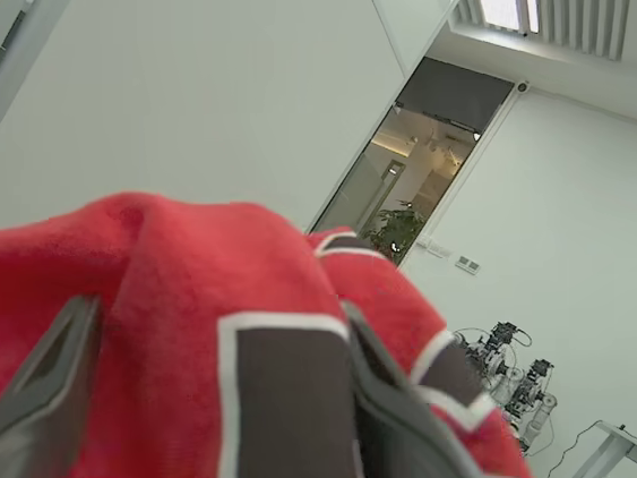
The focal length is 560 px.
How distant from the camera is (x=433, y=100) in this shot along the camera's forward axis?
5.400 meters

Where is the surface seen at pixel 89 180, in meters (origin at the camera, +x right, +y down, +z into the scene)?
(-0.379, -0.103, 0.894)

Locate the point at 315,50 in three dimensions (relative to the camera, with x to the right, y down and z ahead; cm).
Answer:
(-0.9, -41.2, 127.5)

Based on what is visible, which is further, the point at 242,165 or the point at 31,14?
the point at 242,165

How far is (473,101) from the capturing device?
17.279 ft

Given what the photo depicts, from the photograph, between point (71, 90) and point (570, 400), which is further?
point (570, 400)

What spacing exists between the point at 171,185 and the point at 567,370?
13.069ft

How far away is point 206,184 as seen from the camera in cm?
116.2

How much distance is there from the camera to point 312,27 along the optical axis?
1230 millimetres

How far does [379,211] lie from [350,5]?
4.009 m

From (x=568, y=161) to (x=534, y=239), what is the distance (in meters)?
0.665

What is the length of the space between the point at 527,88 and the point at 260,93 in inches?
173.96

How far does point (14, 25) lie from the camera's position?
684 mm

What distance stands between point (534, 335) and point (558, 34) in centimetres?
220.8

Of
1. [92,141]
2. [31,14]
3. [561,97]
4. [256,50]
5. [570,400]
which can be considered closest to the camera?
[31,14]

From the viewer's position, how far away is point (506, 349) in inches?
128.04

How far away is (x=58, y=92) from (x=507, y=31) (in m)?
4.692

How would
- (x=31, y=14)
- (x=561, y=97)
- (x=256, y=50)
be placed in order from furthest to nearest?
(x=561, y=97), (x=256, y=50), (x=31, y=14)

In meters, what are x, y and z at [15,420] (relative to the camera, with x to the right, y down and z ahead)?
(-0.041, 0.025, 0.068)

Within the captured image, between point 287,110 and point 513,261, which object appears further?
point 513,261

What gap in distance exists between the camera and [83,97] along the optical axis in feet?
2.678

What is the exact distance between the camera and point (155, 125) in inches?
38.08

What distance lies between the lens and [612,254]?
14.723 feet
